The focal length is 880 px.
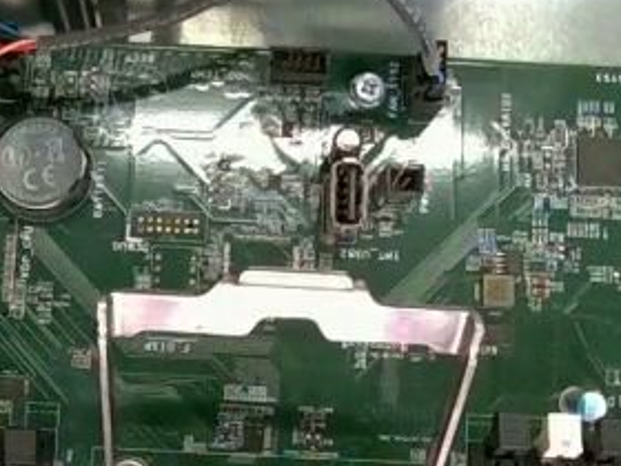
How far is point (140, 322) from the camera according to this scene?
0.138 meters

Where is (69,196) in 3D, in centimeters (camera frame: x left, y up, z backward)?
(5.1, 0.8, -18.3)

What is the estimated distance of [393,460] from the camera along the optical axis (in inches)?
7.32

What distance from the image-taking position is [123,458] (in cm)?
17.9

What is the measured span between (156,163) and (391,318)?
0.075m

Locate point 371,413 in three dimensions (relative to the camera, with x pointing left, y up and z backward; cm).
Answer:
(-1.3, -3.9, -18.7)

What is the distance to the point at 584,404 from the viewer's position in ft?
0.609

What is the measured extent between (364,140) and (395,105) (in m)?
0.011

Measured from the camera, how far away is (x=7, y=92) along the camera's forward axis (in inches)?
7.34

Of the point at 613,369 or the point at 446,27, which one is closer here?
the point at 613,369

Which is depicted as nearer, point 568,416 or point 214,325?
point 214,325

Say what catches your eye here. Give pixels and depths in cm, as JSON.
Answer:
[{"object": "green motherboard", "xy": [611, 349], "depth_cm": 19.6}, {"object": "cpu cover", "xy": [282, 313], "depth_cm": 13.9}]

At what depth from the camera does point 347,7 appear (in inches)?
8.60

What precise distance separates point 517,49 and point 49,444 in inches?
5.61

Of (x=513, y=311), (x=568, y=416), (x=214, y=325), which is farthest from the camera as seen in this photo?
(x=513, y=311)

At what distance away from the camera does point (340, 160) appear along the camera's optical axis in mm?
185

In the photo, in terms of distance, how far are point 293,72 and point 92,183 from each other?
0.050 m

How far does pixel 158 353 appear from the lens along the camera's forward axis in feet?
0.605
